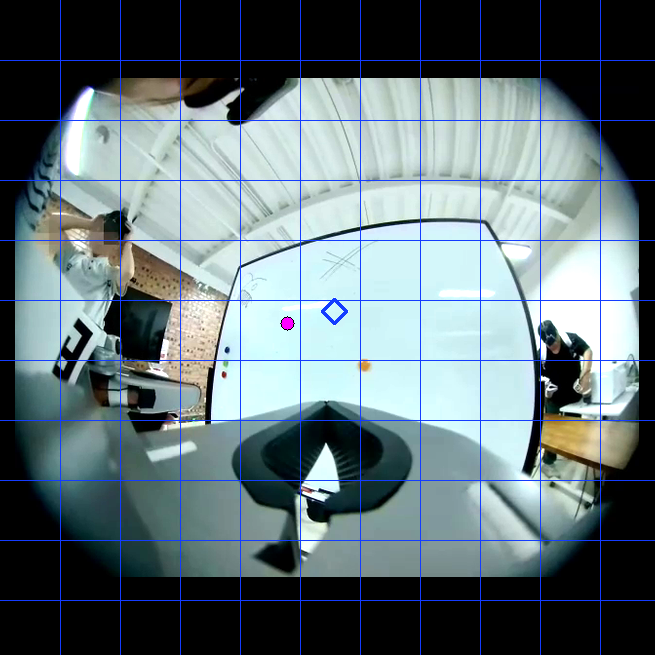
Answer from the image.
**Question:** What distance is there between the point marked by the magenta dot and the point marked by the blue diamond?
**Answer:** 0.17 meters or so.

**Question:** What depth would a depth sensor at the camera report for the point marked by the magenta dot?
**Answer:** I'd estimate 0.50 meters.

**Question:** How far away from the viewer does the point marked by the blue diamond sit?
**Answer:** The point marked by the blue diamond sits about 0.45 meters away.

